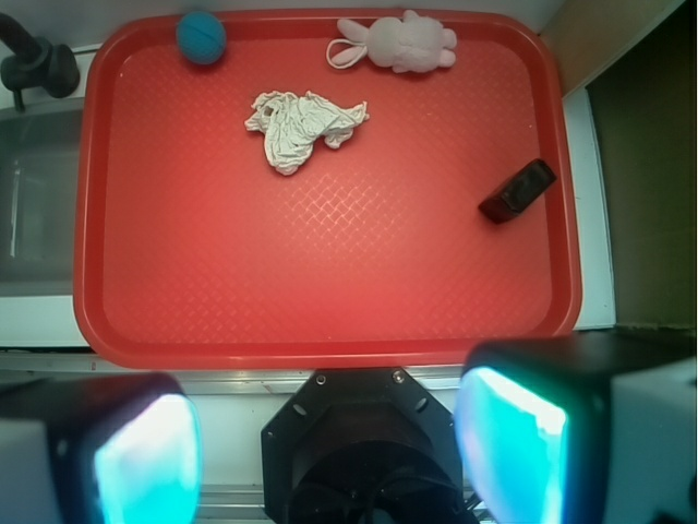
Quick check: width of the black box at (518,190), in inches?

About 0.9 inches.

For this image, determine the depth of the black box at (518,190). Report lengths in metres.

0.256 metres.

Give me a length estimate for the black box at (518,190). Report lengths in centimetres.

5.7 centimetres.

